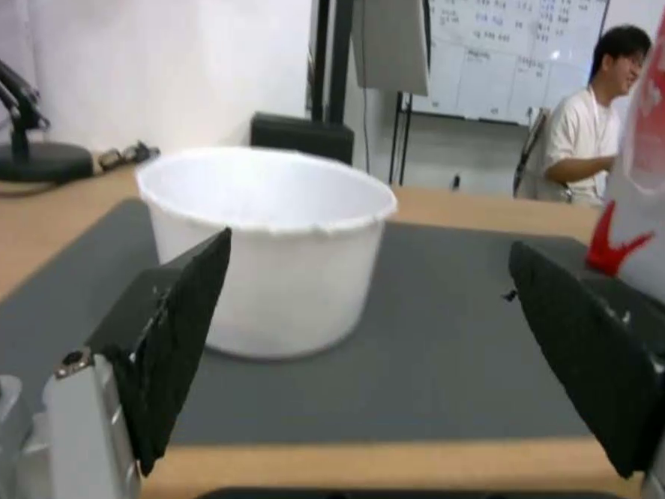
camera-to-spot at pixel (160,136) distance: 79.6 cm
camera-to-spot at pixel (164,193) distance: 36.2 cm
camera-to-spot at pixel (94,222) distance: 49.7 cm
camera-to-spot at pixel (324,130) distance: 71.7 cm
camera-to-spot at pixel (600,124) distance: 199.5 cm
